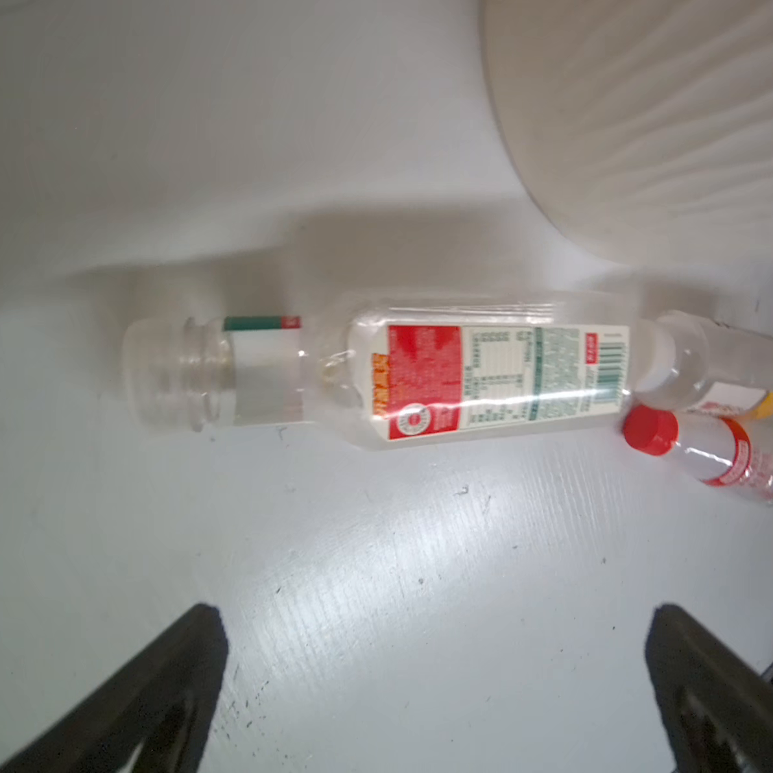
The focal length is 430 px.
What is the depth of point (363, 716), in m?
0.236
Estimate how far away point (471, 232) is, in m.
0.234
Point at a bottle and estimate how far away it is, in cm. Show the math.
Pixel: (744, 458)
Endpoints: (732, 491), (755, 423)
Apparent span = √((755 - 732)² + (491 - 423)²) = 72 px
Physical span ≈ 4.7 cm
Depth = focal length × physical span / apparent span = 430 × 4.7 / 72 = 28.1 cm
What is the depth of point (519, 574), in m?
0.274
